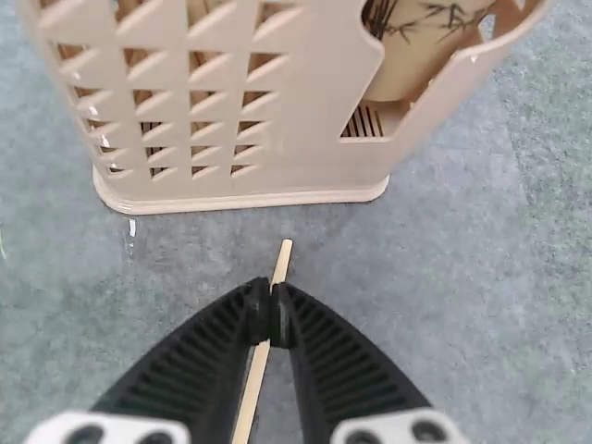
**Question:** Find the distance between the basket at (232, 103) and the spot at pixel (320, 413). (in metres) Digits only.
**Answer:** 0.097

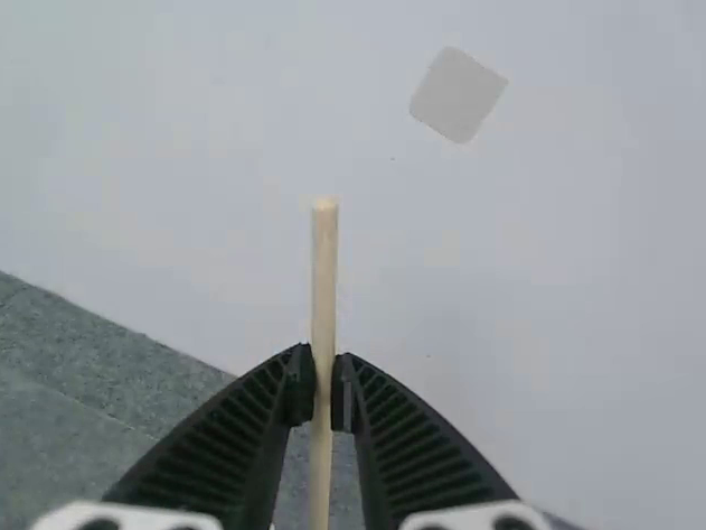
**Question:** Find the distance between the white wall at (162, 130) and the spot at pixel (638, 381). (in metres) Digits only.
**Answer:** 0.504

